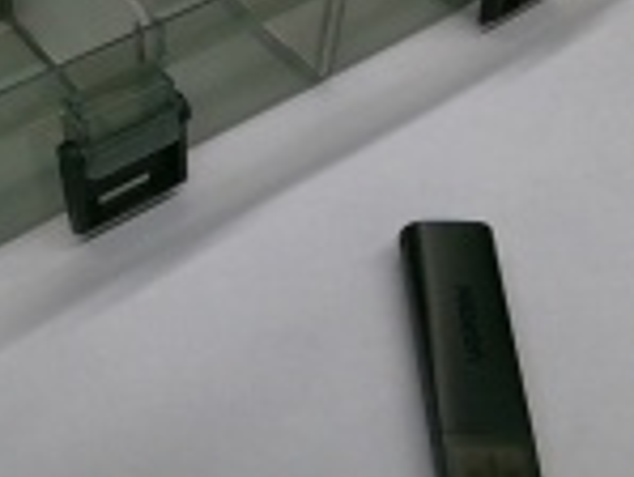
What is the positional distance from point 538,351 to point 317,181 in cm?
5.7

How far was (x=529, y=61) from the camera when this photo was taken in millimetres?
236

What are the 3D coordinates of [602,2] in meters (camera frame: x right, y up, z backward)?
(0.073, 0.062, -0.254)

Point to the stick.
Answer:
[470,381]

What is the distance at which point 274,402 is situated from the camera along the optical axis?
170mm

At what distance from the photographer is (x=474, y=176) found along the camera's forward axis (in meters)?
0.210

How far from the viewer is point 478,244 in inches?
7.32

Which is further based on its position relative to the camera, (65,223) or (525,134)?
(525,134)

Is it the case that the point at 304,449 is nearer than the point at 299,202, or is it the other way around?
the point at 304,449

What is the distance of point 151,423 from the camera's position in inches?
6.44

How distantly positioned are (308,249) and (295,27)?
0.156ft

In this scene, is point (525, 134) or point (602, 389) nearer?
point (602, 389)

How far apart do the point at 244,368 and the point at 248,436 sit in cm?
1.4

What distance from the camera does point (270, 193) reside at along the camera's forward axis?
20.0 cm

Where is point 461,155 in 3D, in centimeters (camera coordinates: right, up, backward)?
(3.1, 1.9, -21.3)

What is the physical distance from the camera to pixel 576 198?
0.687 feet

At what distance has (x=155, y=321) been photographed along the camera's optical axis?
0.579 feet

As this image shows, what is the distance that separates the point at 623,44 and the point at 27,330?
0.536 feet
